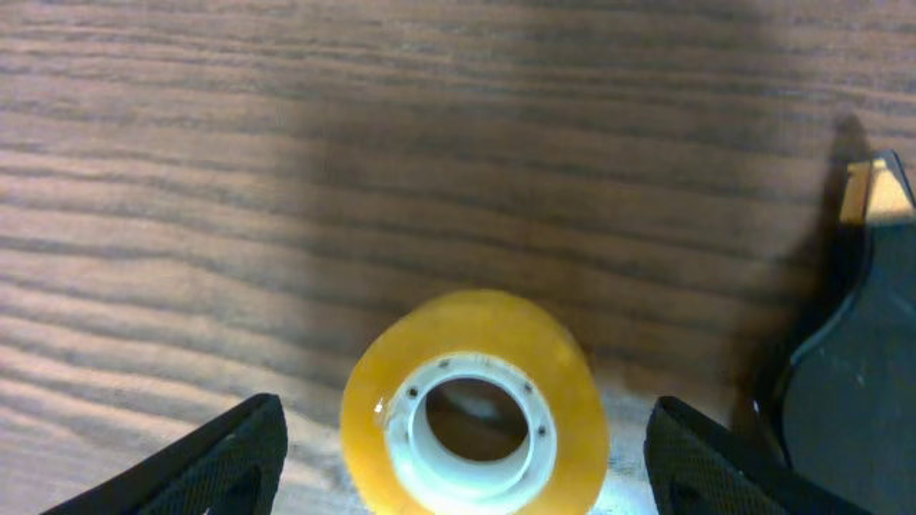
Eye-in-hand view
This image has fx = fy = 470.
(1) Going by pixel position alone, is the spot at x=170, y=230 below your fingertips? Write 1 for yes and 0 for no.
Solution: 0
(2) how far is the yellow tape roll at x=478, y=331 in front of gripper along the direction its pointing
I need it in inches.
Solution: 0.2 inches
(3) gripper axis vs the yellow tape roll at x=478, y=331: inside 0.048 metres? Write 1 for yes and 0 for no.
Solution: 1
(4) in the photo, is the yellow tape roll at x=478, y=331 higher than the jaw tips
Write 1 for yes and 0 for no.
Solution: 1
